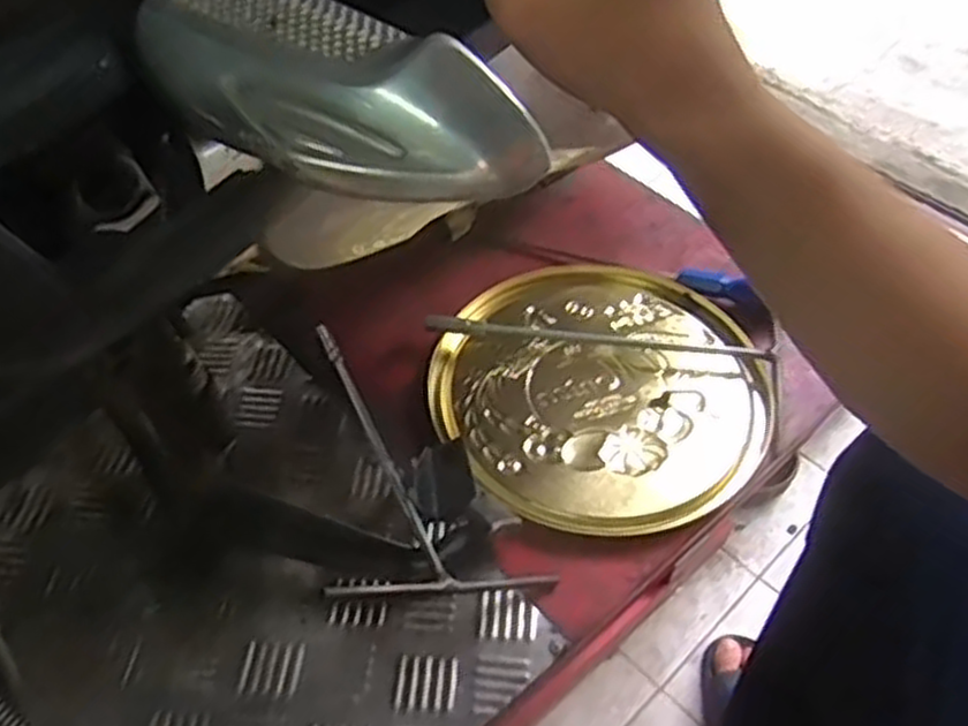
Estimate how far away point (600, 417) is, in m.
0.66
